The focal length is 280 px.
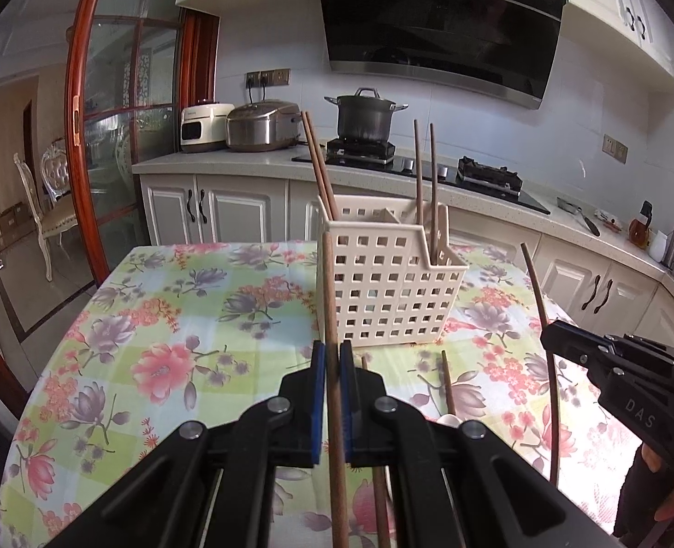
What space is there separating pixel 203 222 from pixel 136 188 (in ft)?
2.02

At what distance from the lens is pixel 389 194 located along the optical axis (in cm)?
72.2

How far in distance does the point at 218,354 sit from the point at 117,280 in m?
0.27

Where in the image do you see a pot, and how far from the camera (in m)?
(364, 114), 0.832 m

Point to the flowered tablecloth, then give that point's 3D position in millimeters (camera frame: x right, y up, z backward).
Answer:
[172, 323], at (-206, -61, -311)

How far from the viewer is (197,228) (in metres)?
1.00

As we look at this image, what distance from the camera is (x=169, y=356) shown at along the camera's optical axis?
266 millimetres

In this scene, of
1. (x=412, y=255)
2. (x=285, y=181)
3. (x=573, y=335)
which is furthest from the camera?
(x=285, y=181)

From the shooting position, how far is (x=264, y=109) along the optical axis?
937mm

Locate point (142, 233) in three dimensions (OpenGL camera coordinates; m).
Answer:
(-1.055, 0.228, -1.273)

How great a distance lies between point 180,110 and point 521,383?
1775 mm

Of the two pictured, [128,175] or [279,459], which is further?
[128,175]

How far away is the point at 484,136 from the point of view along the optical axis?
1.02 meters

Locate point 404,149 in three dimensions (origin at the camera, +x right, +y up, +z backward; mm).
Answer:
(305, 556, -1165)

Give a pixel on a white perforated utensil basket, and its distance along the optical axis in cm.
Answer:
(380, 294), 26.8 cm

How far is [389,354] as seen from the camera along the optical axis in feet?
1.00

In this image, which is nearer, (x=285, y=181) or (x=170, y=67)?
(x=285, y=181)

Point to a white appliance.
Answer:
[205, 127]

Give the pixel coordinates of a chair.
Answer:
(59, 219)

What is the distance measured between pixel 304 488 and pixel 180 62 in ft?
5.88

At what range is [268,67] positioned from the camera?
1.14 meters

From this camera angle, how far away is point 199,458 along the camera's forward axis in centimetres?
5.2

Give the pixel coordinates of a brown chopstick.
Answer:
[331,299]
